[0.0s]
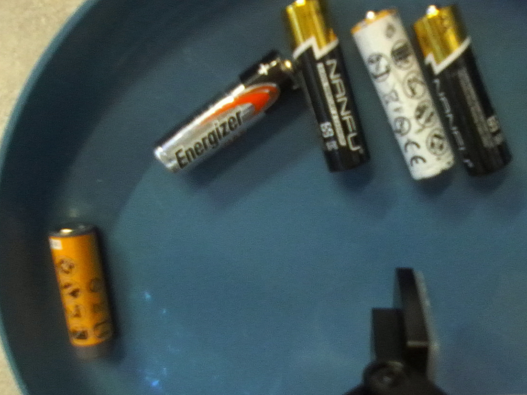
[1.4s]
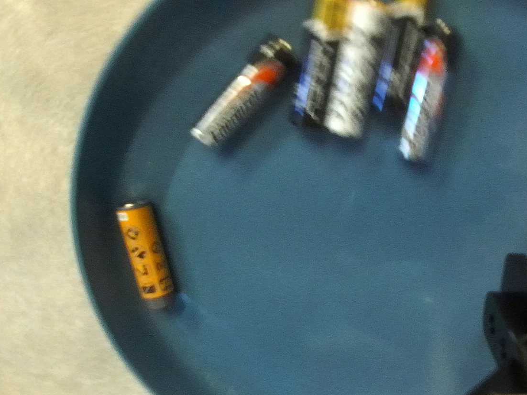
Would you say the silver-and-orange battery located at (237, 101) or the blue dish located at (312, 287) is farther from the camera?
blue dish
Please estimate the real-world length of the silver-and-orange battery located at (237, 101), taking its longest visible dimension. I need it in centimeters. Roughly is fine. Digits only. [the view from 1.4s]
5
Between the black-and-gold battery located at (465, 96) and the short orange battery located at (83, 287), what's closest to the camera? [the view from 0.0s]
black-and-gold battery
